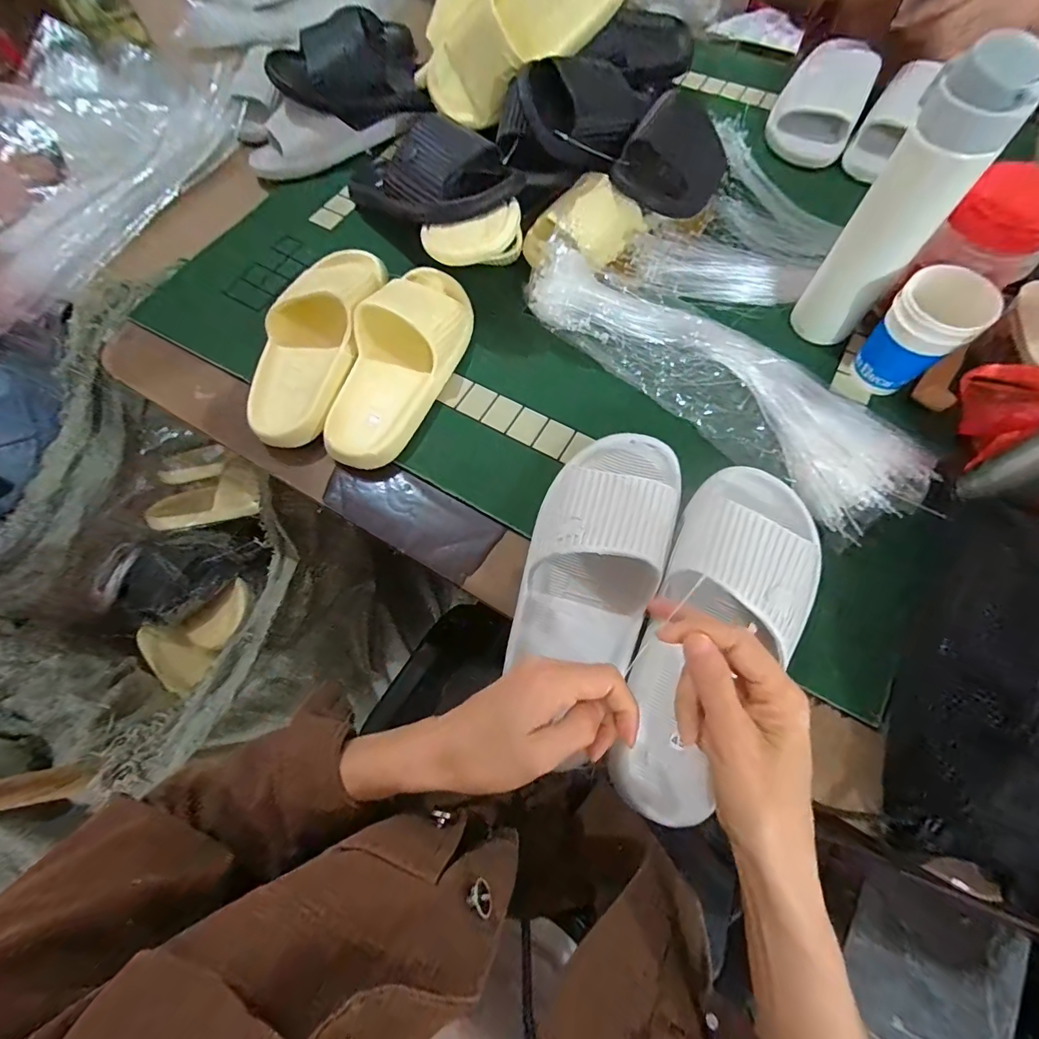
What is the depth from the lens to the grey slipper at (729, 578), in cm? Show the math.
Edges: (771, 474), (653, 822)
True size across the view ≈ 27.7 cm
Size in pixels = √((771 - 653)² + (822 - 474)²) = 367 px
Focal length ≈ 450 px
Depth = focal length × true size / size in pixels = 450 × 27.7 / 367 = 34.0 cm
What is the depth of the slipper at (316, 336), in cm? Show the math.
Edges: (349, 249), (266, 445)
True size across the view ≈ 22.2 cm
Size in pixels = √((349 - 266)² + (445 - 249)²) = 213 px
Depth = focal length × true size / size in pixels = 450 × 22.2 / 213 = 46.9 cm
